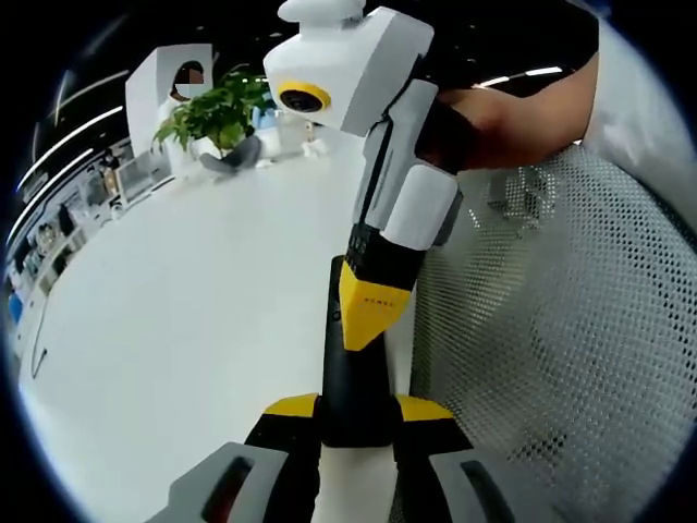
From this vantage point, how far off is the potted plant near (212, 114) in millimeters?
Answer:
391
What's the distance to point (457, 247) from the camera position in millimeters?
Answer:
195
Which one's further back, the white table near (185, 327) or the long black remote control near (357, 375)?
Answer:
white table
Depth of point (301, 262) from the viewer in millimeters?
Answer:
215
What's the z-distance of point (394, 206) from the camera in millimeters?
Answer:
78
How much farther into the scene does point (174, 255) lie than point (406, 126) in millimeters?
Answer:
166
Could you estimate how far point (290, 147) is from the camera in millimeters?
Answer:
523
